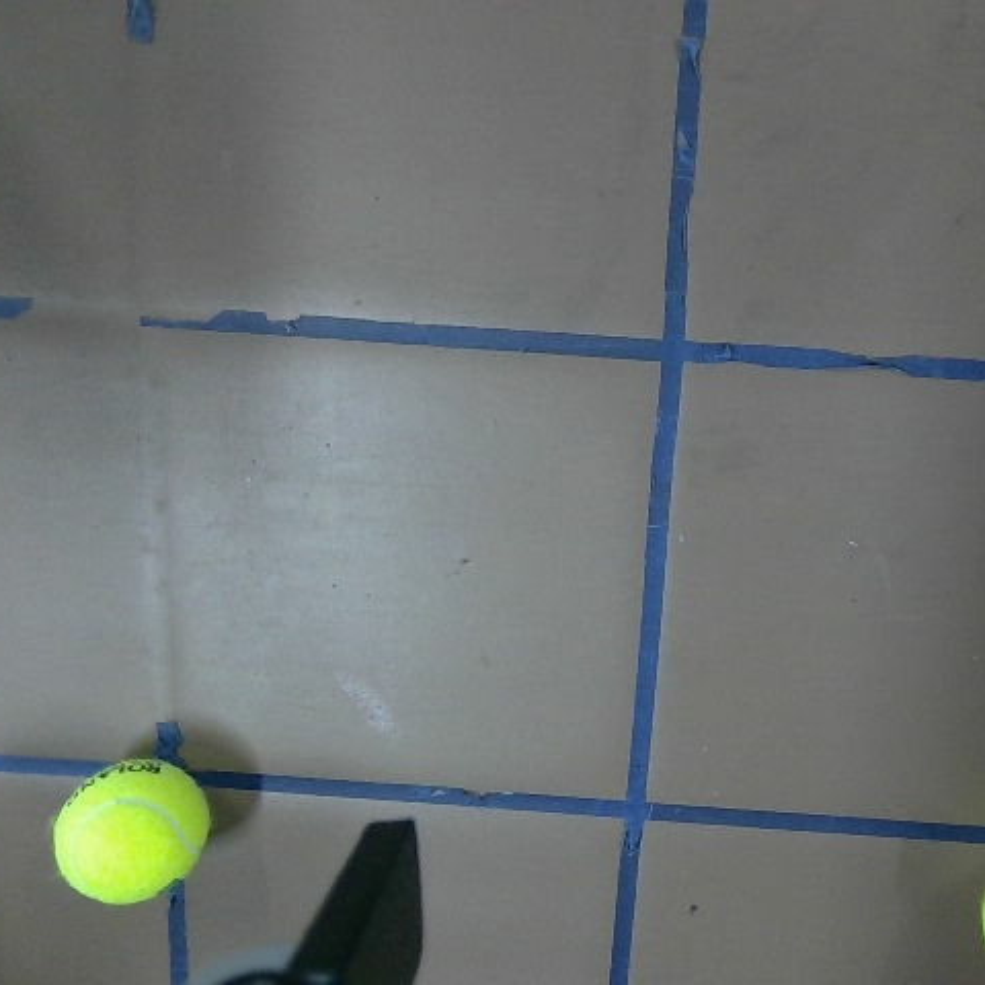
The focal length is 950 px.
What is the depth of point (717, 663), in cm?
47.8
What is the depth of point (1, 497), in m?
0.47
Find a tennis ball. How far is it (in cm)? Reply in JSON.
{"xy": [132, 825], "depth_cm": 44.6}
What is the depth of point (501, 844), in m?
0.50
